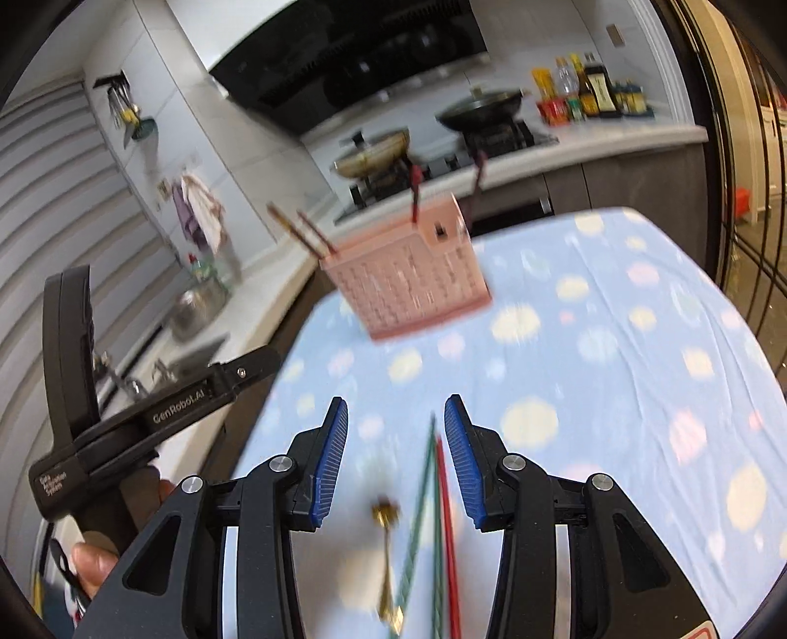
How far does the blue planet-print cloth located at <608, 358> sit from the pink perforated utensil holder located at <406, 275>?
Approx. 25.2 centimeters.
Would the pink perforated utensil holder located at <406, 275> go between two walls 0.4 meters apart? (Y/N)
Y.
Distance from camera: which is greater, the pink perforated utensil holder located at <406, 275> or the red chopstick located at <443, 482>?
The pink perforated utensil holder.
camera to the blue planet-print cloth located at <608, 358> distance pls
Approx. 25.1 centimeters.
